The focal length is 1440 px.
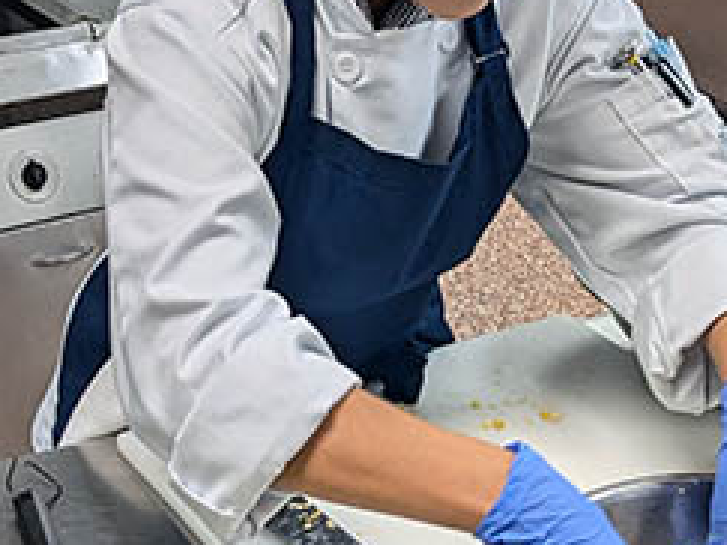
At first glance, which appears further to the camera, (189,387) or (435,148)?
(435,148)

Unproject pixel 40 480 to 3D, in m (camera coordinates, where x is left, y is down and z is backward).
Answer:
(0.30, 0.19, -1.33)

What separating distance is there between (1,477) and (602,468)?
22.2 inches

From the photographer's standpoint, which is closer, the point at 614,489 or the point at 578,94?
the point at 614,489

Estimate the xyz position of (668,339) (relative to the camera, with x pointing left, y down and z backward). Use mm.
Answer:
(-285, 63, -1350)

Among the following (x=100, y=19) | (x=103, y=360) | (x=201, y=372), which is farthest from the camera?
(x=100, y=19)

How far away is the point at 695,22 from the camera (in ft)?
13.5

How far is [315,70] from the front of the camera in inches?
49.4

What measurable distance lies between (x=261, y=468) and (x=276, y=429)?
3cm

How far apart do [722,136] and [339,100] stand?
42cm

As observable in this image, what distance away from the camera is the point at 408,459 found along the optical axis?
1070mm

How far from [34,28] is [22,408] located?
0.63 meters

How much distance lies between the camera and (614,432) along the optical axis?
56.5 inches

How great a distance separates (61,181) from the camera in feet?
7.57

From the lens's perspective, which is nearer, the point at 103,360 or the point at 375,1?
the point at 375,1

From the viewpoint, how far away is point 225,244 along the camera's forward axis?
43.5 inches

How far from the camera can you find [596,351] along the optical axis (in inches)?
61.9

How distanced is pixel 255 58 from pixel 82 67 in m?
1.11

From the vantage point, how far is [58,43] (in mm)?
2244

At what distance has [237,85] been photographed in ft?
3.88

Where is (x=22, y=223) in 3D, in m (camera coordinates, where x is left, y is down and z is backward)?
(0.54, -0.08, -2.29)

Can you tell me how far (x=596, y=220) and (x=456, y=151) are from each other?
0.68 ft

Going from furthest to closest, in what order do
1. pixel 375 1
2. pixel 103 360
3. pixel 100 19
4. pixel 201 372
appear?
pixel 100 19
pixel 103 360
pixel 375 1
pixel 201 372
